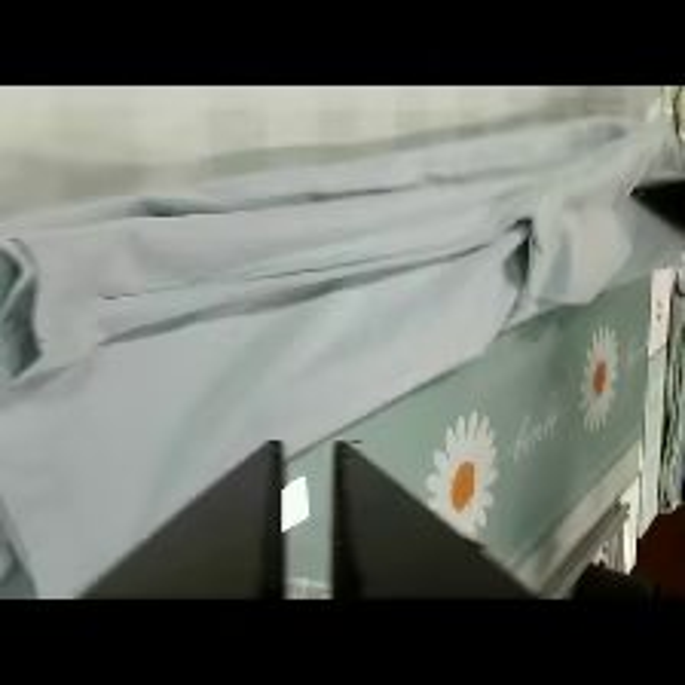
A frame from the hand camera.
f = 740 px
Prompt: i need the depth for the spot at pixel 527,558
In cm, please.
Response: That's 70.3 cm.

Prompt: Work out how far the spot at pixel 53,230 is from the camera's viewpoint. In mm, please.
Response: Depth: 281 mm.

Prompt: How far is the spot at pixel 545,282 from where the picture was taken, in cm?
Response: Somewhere near 65.3 cm.

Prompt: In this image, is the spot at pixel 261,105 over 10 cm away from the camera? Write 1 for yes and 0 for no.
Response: 1

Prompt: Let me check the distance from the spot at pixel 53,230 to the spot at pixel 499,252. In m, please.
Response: ~0.389 m

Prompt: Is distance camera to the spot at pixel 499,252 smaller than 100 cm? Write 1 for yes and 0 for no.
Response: 1

